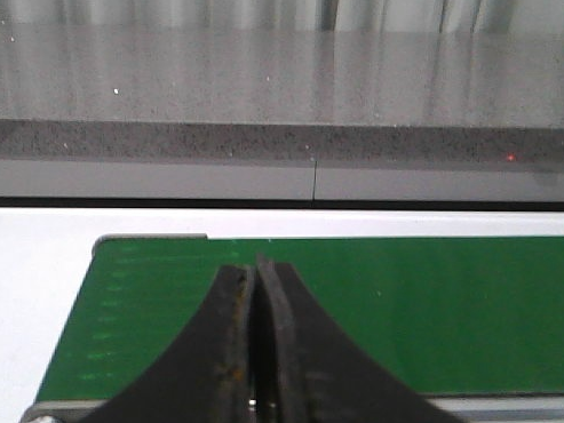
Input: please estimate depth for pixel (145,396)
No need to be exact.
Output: Depth: 0.07 m.
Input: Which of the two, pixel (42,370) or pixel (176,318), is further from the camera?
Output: The more distant is pixel (42,370).
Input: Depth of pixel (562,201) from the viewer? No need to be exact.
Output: I'd say 0.63 m.
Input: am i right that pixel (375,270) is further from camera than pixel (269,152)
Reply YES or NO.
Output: NO.
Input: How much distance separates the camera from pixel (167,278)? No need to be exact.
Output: It's 0.36 m away.
